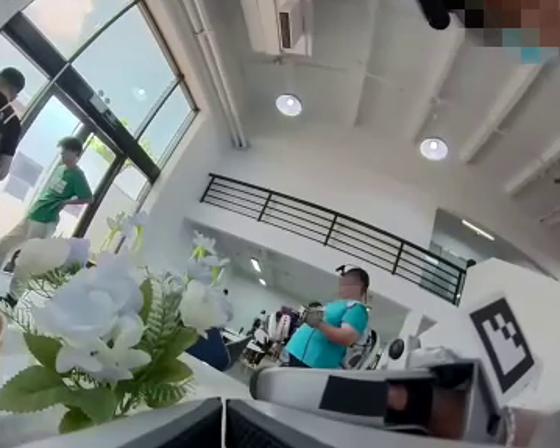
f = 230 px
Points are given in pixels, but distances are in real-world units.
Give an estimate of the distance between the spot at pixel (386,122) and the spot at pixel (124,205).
roughly 647.4 centimeters
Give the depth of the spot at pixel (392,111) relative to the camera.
579.5 centimeters.
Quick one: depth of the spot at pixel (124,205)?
403.4 centimeters or so.
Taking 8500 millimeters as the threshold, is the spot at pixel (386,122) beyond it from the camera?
nope
